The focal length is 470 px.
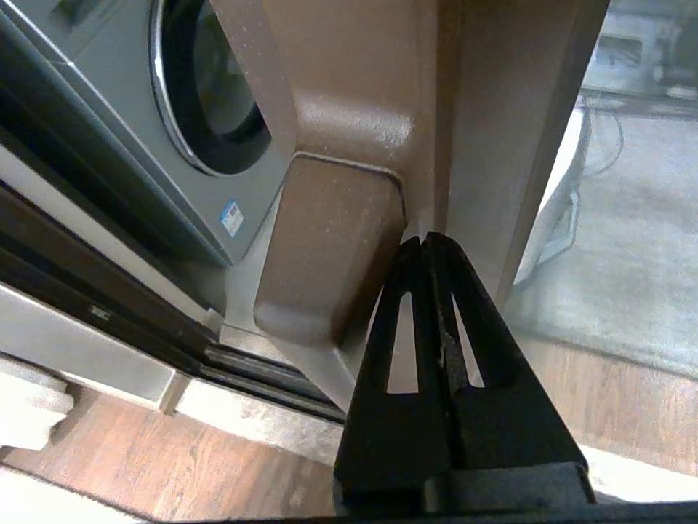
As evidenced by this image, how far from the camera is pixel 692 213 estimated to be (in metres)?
1.195

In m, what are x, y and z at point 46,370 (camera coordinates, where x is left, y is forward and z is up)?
(0.758, 1.225, -0.272)

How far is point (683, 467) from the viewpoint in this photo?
37.48 inches

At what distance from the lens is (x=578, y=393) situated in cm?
105.5

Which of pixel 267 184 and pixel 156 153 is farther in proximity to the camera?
pixel 267 184

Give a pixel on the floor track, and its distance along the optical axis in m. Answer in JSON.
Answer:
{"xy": [269, 372], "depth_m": 1.224}

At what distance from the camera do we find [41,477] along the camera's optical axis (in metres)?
1.209

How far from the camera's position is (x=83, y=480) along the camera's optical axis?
1184 millimetres

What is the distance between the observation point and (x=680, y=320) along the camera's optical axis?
3.558ft

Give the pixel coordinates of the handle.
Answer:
(328,247)

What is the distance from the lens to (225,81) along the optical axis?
3.654 ft

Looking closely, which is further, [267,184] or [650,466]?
[267,184]

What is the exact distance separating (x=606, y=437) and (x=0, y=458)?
1.493 meters

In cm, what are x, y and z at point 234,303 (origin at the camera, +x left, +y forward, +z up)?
(32.3, 135.5, -11.7)

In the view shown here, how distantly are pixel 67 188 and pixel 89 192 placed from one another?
1.069 feet

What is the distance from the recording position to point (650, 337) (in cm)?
108.0

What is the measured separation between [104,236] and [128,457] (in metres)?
0.622

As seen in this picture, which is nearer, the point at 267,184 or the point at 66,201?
the point at 66,201

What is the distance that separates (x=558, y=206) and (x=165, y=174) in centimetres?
85.8

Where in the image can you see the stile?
[492,110]
